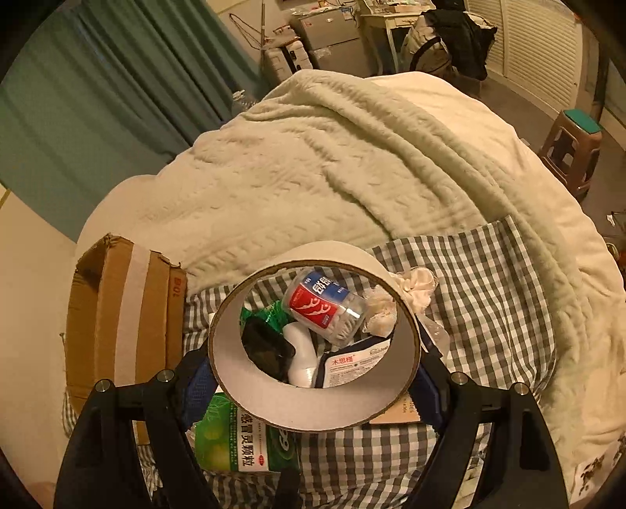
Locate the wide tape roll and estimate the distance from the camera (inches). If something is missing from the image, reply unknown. x=313, y=403, 4.0 inches
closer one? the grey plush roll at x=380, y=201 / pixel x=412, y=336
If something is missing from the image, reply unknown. unknown
